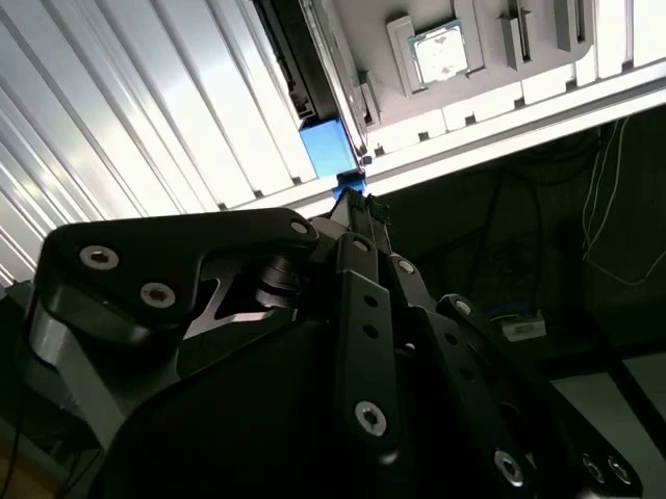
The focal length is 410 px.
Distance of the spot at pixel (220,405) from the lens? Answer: That's 63 mm.
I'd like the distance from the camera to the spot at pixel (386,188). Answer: Approximately 379 mm.
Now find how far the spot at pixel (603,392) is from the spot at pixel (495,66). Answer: Approximately 1730 mm.
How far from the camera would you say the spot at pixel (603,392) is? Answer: About 1583 mm from the camera.
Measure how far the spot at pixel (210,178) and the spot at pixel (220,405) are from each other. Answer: The distance is about 345 mm.
